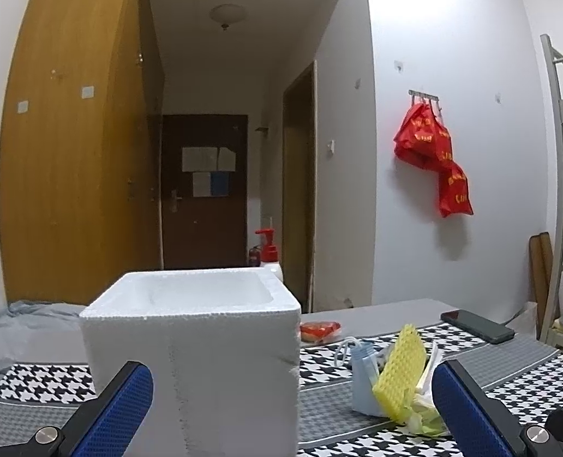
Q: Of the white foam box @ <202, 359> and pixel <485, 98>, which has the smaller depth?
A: The white foam box @ <202, 359> is closest.
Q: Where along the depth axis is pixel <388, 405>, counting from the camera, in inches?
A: Its depth is about 12 in.
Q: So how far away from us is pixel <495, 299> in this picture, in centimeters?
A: 185 cm from the camera.
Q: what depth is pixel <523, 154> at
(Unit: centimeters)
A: About 184 cm.
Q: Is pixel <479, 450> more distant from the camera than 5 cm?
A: Yep
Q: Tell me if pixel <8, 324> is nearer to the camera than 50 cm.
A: Nope
